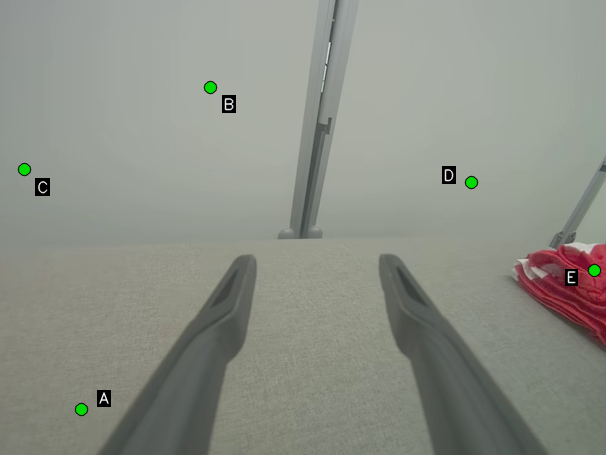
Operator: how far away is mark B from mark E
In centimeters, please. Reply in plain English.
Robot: distance from mark E to mark B is roughly 61.6 centimeters
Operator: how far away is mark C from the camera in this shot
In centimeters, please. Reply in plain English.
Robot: The depth of mark C is 53.0 centimeters.
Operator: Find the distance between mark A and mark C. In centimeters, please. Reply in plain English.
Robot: Mark C lies at a distance from mark A of about 51.3 centimeters.
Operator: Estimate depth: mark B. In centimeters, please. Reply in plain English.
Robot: In camera coordinates, mark B has a depth of 54.5 centimeters.
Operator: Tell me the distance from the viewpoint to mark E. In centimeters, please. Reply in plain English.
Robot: Mark E is at a depth of 33.2 centimeters.
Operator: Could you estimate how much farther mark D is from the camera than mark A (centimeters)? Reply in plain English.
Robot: The front-to-back separation from mark A back to mark D is 62.0 centimeters.
